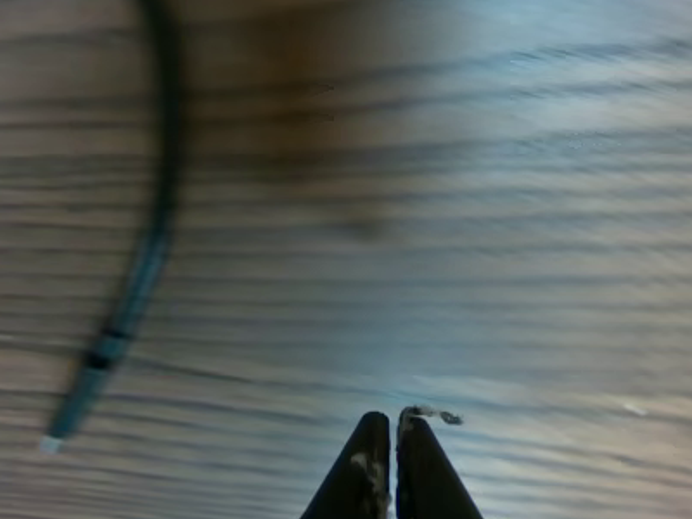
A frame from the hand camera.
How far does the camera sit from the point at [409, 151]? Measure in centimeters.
11.5 centimeters
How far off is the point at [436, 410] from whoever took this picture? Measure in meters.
0.138 meters
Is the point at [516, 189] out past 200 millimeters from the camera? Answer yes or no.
No
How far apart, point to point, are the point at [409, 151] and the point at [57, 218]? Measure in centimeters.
7.6 centimeters
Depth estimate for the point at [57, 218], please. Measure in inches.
4.9 inches
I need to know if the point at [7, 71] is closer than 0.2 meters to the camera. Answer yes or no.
Yes
